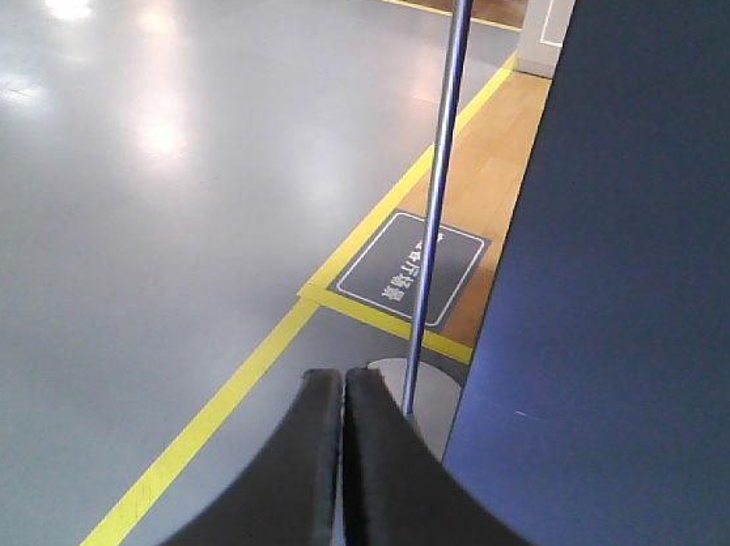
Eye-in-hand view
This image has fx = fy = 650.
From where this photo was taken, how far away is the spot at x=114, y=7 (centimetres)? approx. 322.3 cm
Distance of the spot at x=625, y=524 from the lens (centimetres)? approx. 68.0 cm
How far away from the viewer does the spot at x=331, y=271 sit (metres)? approx. 1.706 m
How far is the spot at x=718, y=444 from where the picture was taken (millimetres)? approx. 574 mm
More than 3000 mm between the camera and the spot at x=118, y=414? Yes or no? no
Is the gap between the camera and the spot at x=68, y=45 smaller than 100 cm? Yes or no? no
